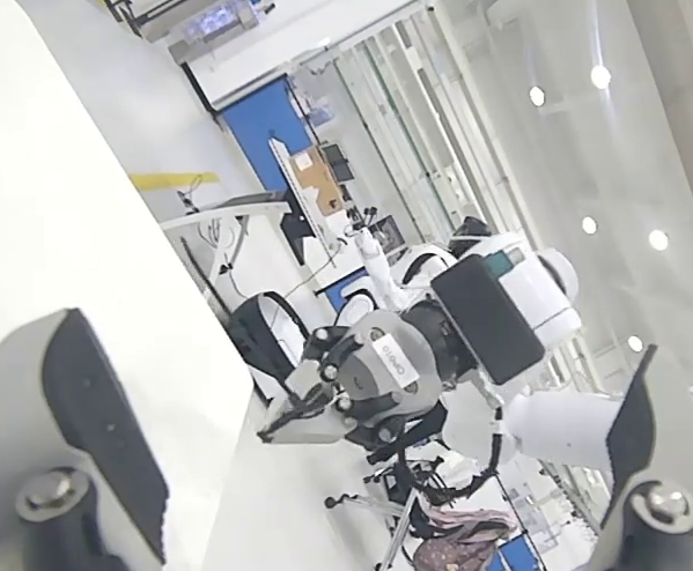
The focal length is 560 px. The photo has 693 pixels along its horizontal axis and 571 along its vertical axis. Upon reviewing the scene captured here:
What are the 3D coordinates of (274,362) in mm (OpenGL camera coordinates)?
(-351, -383, -2747)

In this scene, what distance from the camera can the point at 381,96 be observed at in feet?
20.30

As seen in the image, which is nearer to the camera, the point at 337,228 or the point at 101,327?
the point at 101,327

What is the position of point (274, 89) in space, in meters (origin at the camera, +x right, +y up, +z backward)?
(-0.706, 1.944, -5.646)

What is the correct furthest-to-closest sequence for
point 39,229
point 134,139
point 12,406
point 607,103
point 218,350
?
point 607,103 > point 134,139 > point 218,350 > point 39,229 > point 12,406

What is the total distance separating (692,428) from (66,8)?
13.466 feet

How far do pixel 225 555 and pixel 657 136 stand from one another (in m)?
4.71

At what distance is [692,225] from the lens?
476.8 cm

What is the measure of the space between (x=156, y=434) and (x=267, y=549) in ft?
6.11

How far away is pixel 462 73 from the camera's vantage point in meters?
5.87

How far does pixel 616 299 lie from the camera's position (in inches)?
230.65

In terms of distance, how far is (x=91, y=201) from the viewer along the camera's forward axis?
2.059 feet

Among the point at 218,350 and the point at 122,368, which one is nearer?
the point at 122,368

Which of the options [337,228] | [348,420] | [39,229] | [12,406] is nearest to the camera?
[12,406]

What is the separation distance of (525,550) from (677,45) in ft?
13.60

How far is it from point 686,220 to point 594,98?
54.29 inches

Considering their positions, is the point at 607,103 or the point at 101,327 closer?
the point at 101,327

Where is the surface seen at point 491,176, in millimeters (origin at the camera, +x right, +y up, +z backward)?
(1597, 1201, -6125)

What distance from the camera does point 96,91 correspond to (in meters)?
3.14

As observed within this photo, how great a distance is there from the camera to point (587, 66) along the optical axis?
16.183ft

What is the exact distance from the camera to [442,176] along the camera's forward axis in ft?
20.33

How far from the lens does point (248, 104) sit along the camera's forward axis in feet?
18.71

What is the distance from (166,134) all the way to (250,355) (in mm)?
2093
